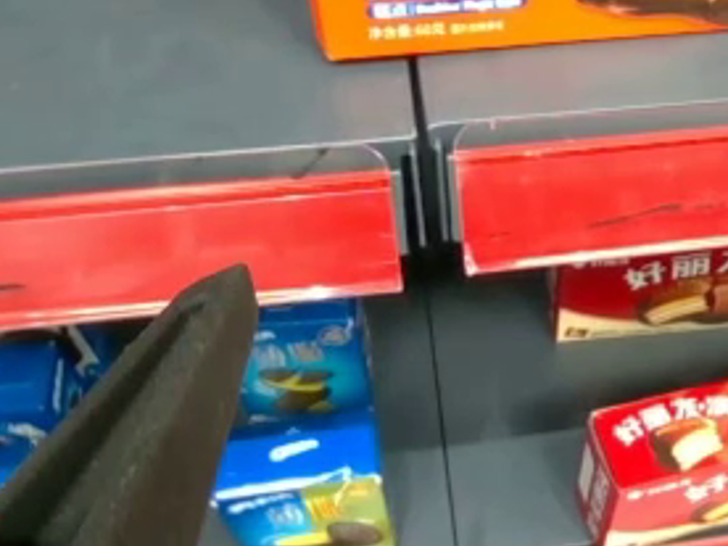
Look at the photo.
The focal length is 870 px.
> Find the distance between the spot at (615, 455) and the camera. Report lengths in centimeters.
~52 centimeters
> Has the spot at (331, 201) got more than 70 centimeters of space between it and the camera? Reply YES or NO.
NO
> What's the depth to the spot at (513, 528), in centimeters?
~61 centimeters
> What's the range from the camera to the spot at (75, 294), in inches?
~12 inches
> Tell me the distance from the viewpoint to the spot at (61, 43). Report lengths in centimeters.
~32 centimeters
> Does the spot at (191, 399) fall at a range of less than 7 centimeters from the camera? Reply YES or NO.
NO
